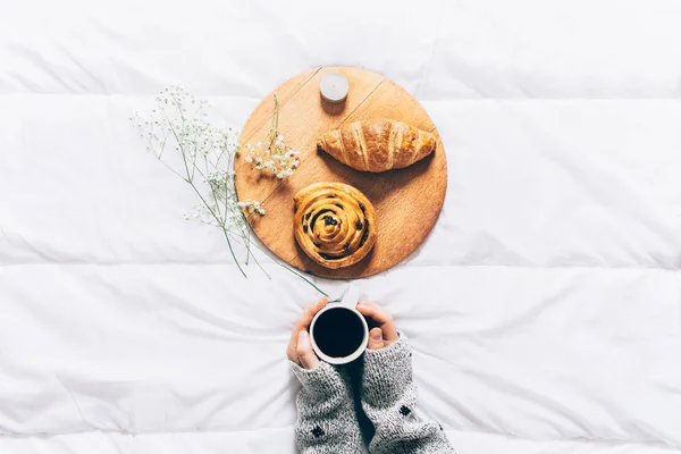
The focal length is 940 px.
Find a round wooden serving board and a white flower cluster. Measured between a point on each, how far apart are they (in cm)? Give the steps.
Round wooden serving board: at (385, 190), depth ≈ 123.0 cm
White flower cluster: at (212, 167), depth ≈ 126.1 cm
Offset in the image plane ≈ 23.2 cm
Depth offset = 126.1 − 123.0 = 3.1 cm
Total distance = √(offset in the image plane² + depth offset²) = √(23.2² + 3.1²) = 23.4 cm
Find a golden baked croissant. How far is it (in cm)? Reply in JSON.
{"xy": [378, 144], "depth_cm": 118.8}
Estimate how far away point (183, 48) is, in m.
1.288
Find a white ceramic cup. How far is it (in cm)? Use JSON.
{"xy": [353, 353], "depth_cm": 120.5}
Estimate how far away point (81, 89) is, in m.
1.286
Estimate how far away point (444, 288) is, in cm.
126.6
